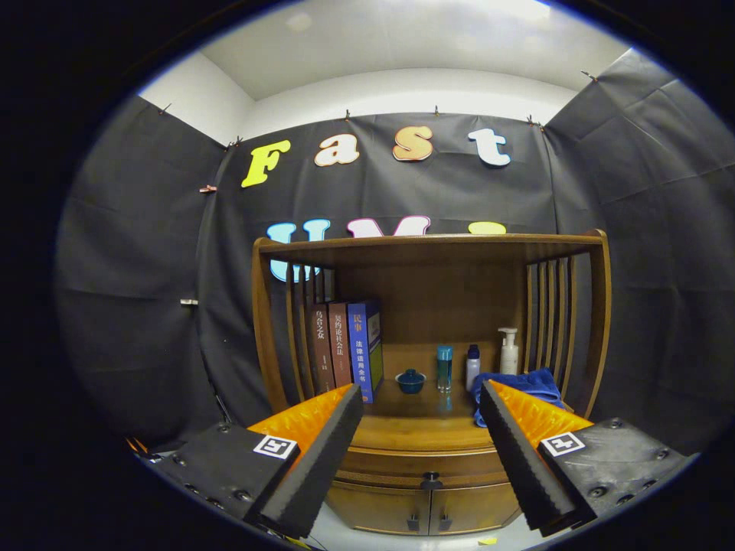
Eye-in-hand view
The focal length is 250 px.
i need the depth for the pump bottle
20.3 inches, roughly.
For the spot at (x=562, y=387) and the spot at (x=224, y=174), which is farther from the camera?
It's the spot at (x=224, y=174).
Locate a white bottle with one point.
(x=472, y=366)
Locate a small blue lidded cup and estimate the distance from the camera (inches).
(x=410, y=380), 21.7 inches
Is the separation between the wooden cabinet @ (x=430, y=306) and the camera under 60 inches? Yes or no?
yes
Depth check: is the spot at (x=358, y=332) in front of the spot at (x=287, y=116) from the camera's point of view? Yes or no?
yes
